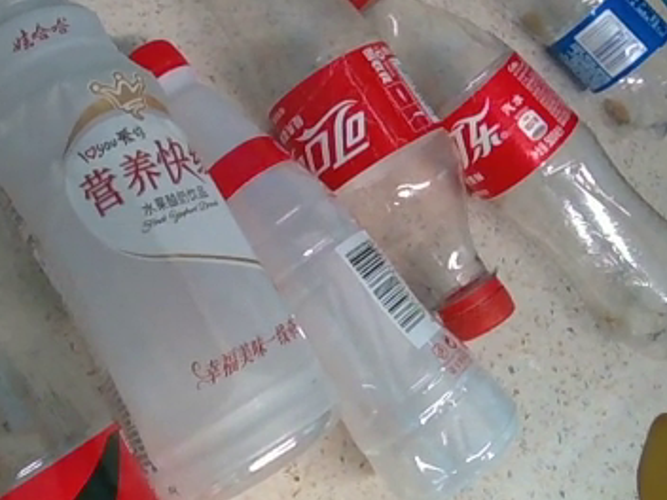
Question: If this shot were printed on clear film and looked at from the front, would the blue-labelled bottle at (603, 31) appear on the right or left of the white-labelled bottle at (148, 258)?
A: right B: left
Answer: A

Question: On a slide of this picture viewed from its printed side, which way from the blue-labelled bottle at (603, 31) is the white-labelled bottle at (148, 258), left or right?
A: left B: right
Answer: A

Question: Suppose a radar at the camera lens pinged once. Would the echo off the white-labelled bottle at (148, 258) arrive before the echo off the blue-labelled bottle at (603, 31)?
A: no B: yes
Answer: B

